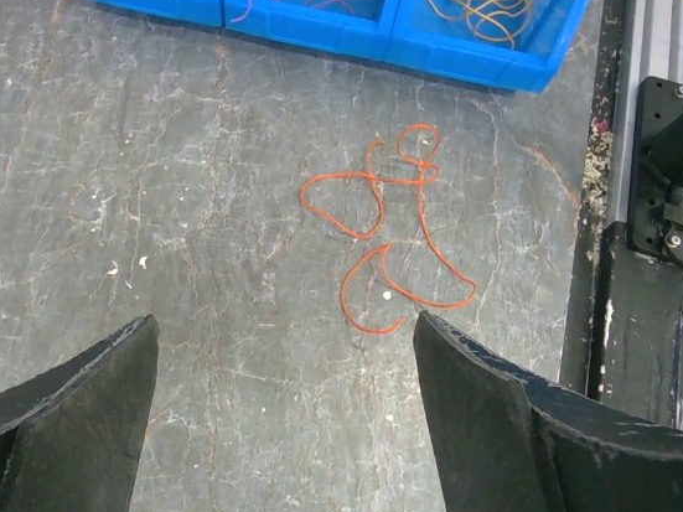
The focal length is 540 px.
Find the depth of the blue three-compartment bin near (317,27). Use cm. Estimated at 48.6 cm.
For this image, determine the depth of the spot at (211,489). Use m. Close to 0.374 m.
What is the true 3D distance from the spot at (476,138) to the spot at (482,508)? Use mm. They're about 462 mm apart.
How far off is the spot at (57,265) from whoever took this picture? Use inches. Its depth is about 16.4 in.
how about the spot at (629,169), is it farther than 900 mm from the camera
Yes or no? No.
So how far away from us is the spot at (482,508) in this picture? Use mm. About 101 mm from the camera.
